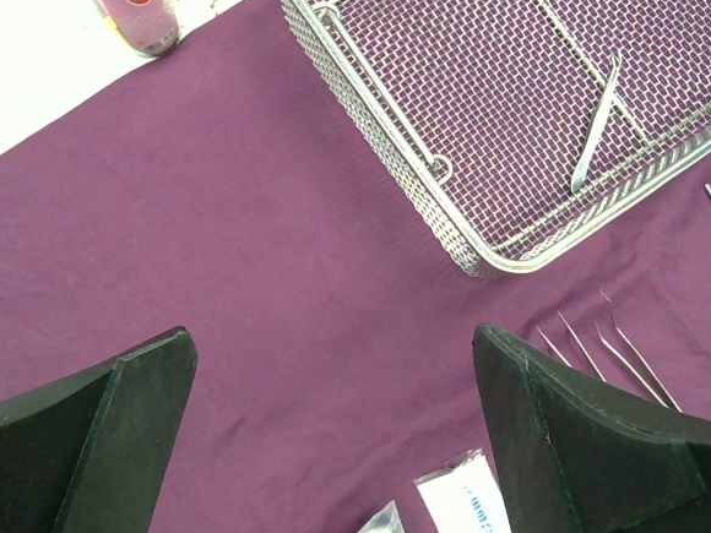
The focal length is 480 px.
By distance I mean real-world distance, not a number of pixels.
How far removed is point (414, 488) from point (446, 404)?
0.055m

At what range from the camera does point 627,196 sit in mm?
257

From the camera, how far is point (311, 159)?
12.75 inches

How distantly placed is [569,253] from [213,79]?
26.7 cm

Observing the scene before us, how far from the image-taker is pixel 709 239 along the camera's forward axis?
32.4 cm

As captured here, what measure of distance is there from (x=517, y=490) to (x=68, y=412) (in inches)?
3.81

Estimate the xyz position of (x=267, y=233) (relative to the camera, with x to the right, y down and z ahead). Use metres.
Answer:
(-0.057, -0.022, 0.315)

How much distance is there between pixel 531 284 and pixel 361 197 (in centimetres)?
12.6

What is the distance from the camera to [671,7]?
0.349 meters

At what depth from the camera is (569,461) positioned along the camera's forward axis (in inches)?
3.34

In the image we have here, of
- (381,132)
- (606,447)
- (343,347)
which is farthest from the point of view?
(343,347)

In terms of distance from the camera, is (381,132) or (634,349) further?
(634,349)

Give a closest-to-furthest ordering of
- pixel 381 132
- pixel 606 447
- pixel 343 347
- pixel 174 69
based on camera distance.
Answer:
1. pixel 606 447
2. pixel 381 132
3. pixel 343 347
4. pixel 174 69

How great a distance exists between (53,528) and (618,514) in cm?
9.0

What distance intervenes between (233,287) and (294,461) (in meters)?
0.116

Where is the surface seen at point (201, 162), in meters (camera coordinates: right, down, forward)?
(-0.103, -0.069, 0.321)

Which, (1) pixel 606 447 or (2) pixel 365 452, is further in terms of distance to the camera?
(2) pixel 365 452

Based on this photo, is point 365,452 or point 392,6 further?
point 392,6

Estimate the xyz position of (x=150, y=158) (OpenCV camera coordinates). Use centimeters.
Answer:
(-13.7, -7.2, 32.0)

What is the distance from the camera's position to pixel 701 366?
1.023 feet

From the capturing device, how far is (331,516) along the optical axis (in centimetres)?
28.9

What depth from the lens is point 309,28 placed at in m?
0.272

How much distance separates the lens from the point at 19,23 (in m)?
0.333
